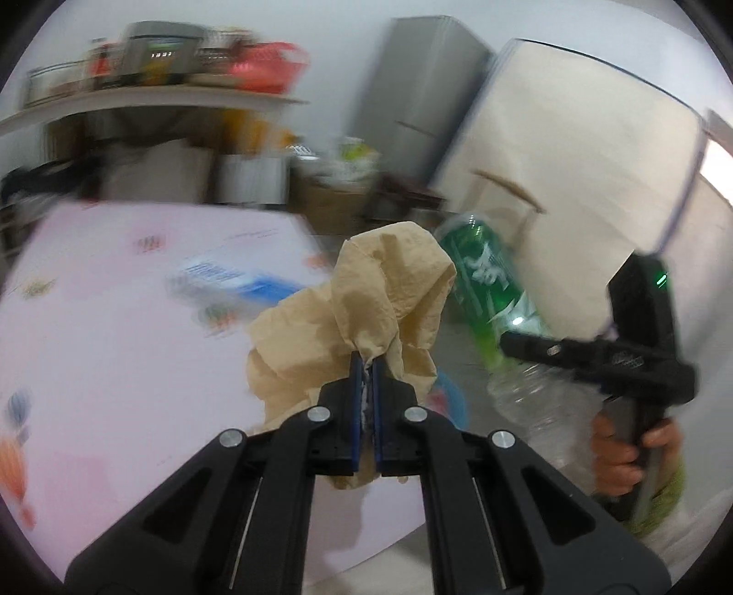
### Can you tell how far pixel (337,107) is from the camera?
~1861mm

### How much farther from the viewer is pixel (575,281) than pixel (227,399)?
~951mm

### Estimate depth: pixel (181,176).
~1010mm

